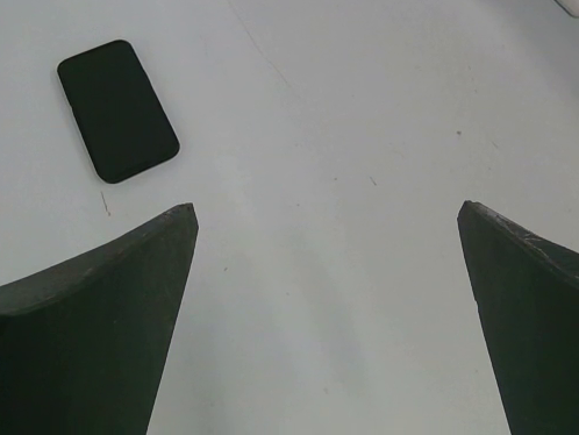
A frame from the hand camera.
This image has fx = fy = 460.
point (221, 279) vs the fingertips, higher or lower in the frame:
lower
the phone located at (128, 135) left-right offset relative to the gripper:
19 centimetres left
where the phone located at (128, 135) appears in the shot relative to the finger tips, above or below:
above
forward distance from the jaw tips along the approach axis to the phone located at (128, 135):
20 centimetres
